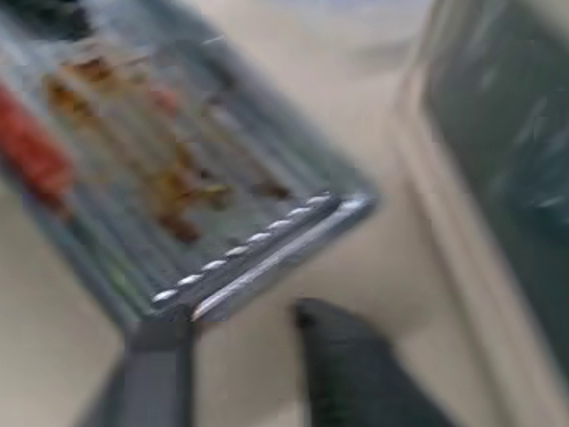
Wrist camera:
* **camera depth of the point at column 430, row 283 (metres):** 0.306
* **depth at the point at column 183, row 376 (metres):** 0.071
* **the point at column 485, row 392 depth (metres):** 0.264
